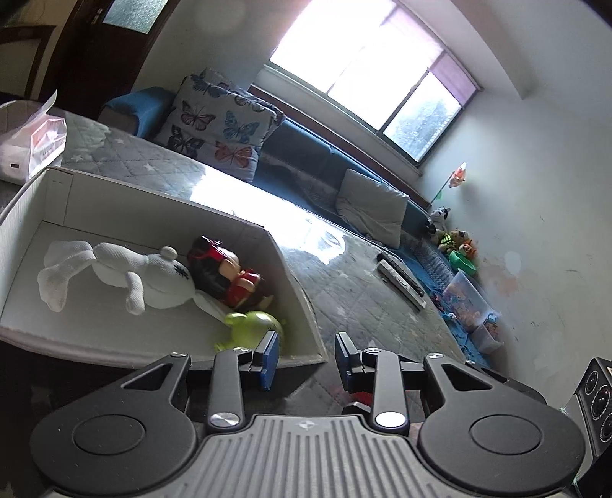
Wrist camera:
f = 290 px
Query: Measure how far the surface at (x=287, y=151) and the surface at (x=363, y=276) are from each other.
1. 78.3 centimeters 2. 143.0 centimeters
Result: 2
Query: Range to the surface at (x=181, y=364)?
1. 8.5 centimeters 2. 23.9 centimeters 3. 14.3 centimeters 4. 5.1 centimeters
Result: 1
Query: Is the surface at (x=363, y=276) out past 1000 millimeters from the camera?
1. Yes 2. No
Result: 2
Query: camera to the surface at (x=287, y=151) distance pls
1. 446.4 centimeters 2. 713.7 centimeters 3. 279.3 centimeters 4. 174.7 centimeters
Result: 4
